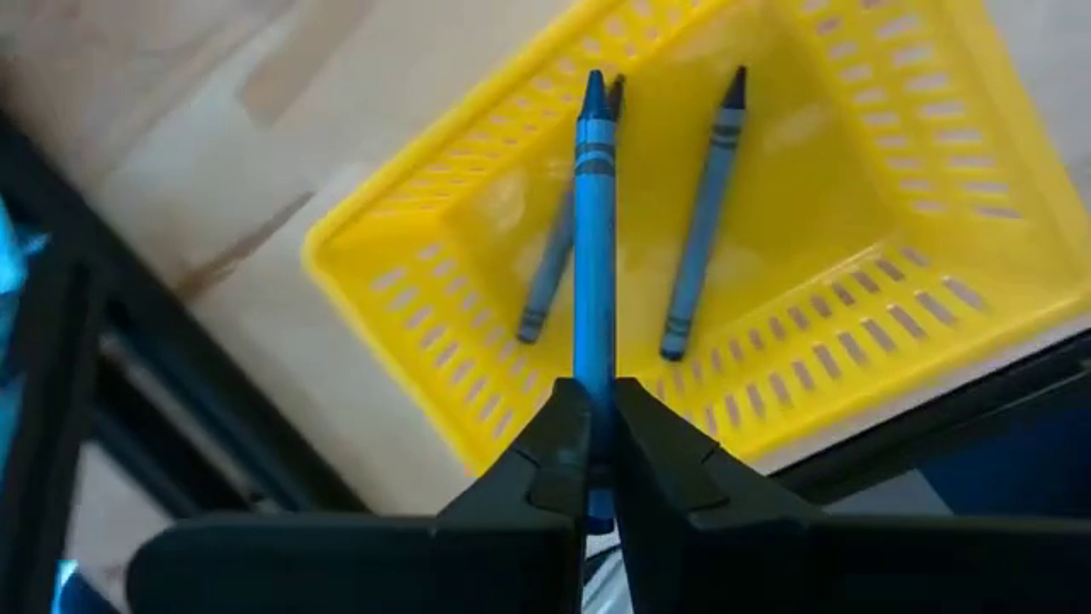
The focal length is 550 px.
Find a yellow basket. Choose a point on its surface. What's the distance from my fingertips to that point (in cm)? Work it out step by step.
Where the fingertips would meet: pixel (600, 408), depth: about 11.0 cm
Yellow basket: pixel (394, 290), depth: about 16.3 cm
Ahead = object depth - fingertip depth = 16.3 - 11.0 = 5.3 cm
Right of the fingertips: about -5.6 cm
Down from the fingertips: about -2.5 cm
Total distance = sqrt(ahead^2 + right^2 + down^2) = sqrt(5.3^2 + (-5.6)^2 + (-2.5)^2) = 8.1 cm
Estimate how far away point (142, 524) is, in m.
0.284
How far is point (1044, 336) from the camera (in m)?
0.172
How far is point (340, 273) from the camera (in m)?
0.148
